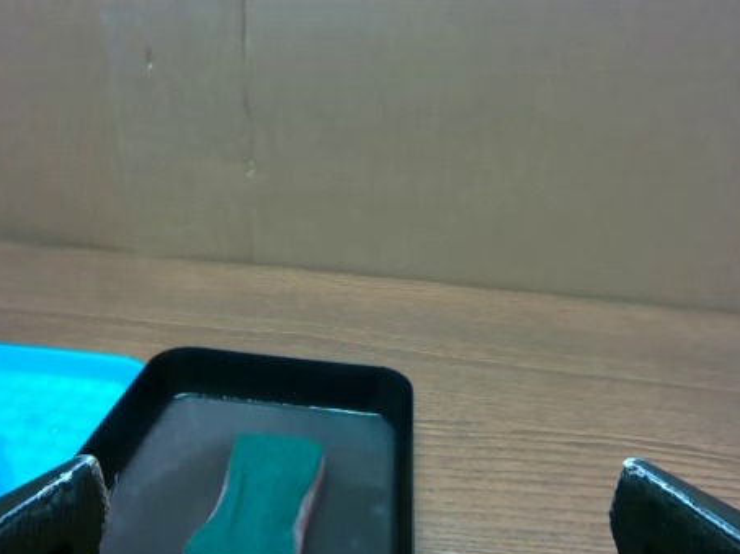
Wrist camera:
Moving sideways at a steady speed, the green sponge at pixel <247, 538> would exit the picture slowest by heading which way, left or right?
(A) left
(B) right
B
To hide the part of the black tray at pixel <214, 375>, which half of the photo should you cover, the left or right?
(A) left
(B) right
A
